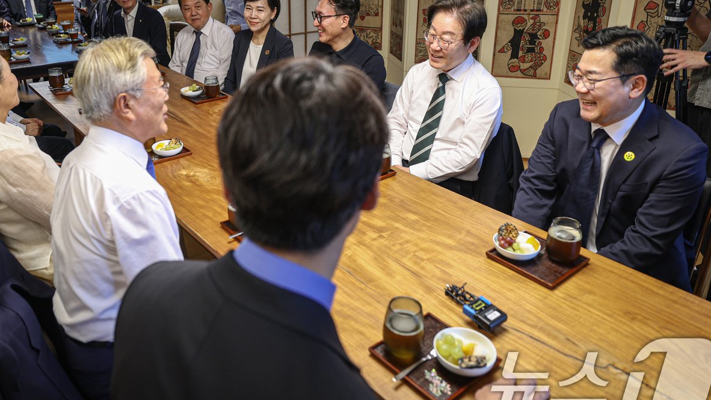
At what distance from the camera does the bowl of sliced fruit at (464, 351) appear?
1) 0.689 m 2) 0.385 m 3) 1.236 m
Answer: 3) 1.236 m
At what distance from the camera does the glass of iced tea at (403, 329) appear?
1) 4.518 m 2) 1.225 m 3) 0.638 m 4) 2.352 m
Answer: 2) 1.225 m
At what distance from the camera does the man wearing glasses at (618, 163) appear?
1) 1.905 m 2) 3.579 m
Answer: 1) 1.905 m
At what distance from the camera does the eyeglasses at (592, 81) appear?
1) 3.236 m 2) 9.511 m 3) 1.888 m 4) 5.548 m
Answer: 3) 1.888 m
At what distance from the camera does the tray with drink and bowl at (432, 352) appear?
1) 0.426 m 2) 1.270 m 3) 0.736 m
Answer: 2) 1.270 m
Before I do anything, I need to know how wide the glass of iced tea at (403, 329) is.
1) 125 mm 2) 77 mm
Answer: 2) 77 mm
